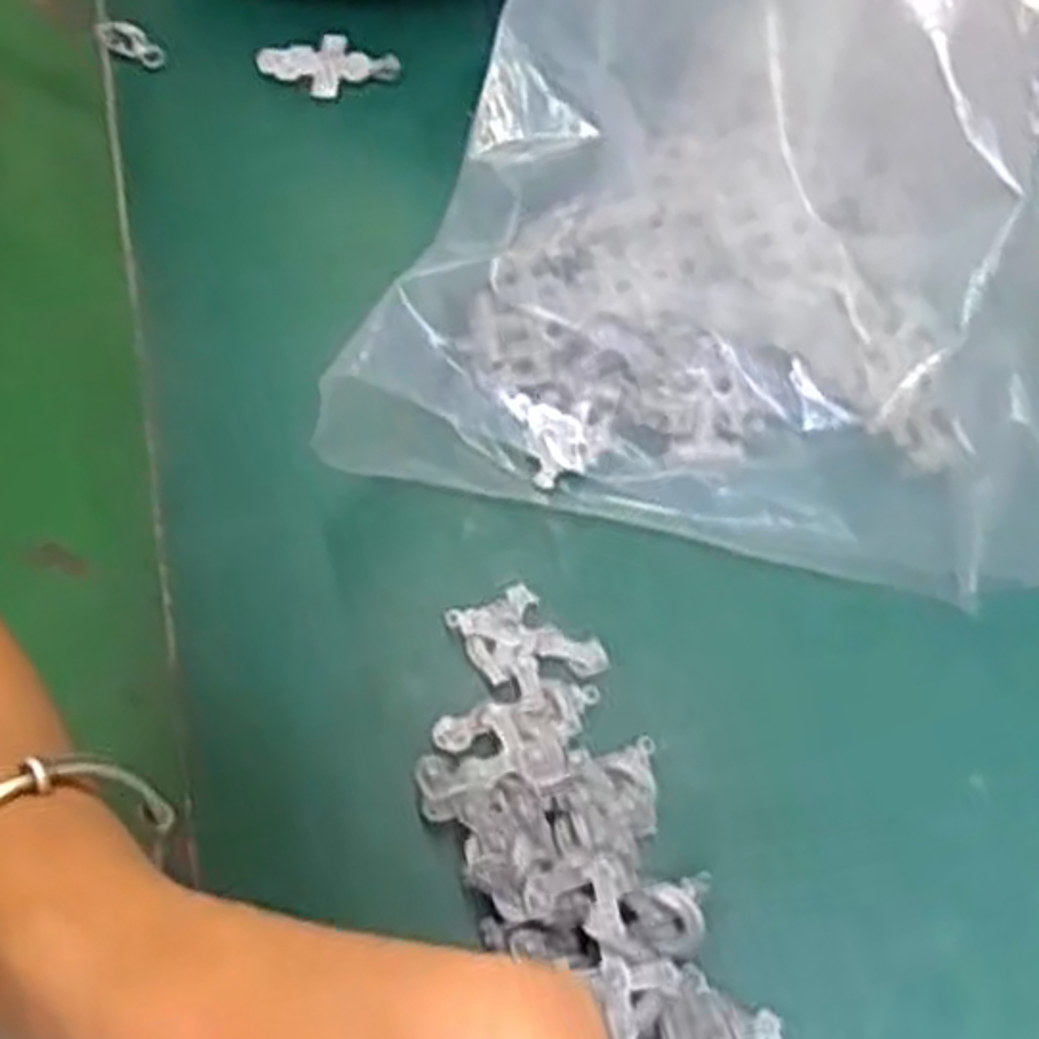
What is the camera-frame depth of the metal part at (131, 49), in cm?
54.6
